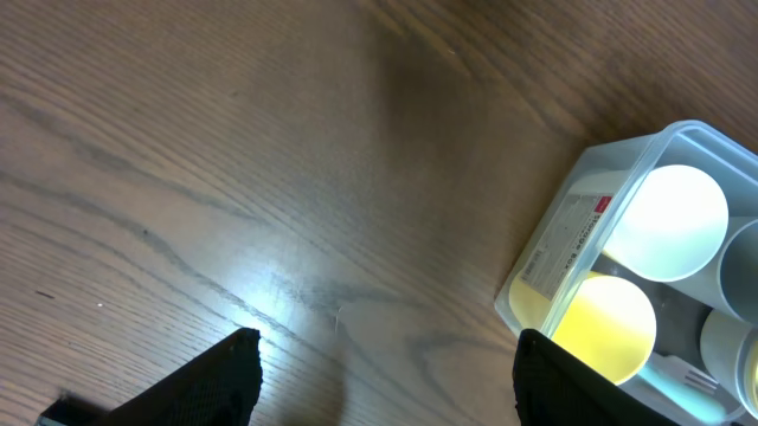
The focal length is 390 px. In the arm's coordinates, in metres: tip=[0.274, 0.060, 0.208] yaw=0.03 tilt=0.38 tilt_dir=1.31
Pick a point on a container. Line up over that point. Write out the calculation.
Container: at (559, 258)
Where the gripper would land: (349, 229)
Gap right in the picture ≈ 0.140 m
Gap up in the picture ≈ -0.012 m
Picture right, in the arm's axes = (cos(yaw), sin(yaw)) = (cos(0.03), sin(0.03)) = (1.000, 0.030)
Picture up, in the arm's axes = (-sin(yaw), cos(yaw)) = (-0.030, 1.000)
Move = gap right × picture right + gap up × picture up = 0.140 × (1.000, 0.030) + (-0.012) × (-0.030, 1.000) = (0.140, -0.008) m
Target = tip + move = (0.274, 0.060) + (0.140, -0.008) = (0.414, 0.052) m
Length of the move = √(0.140² + (-0.008)²) = 0.140 m
Lined up before moving (within 0.02 m)? 0.140 ≥ 0.02, so no
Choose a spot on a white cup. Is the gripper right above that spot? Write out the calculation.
White cup: at (723, 285)
Where the gripper would land: (349, 229)
Gap right in the picture ≈ 0.249 m
Gap up in the picture ≈ -0.028 m
Picture right, in the arm's axes = (cos(yaw), sin(yaw)) = (cos(0.03), sin(0.03)) = (1.000, 0.030)
Picture up, in the arm's axes = (-sin(yaw), cos(yaw)) = (-0.030, 1.000)
Move = gap right × picture right + gap up × picture up = 0.249 × (1.000, 0.030) + (-0.028) × (-0.030, 1.000) = (0.250, -0.021) m
Target = tip + move = (0.274, 0.060) + (0.250, -0.021) = (0.524, 0.039) m
Length of the move = √(0.250² + (-0.021)²) = 0.251 m
Lined up (within 0.02 m)? 0.251 ≥ 0.02, so no
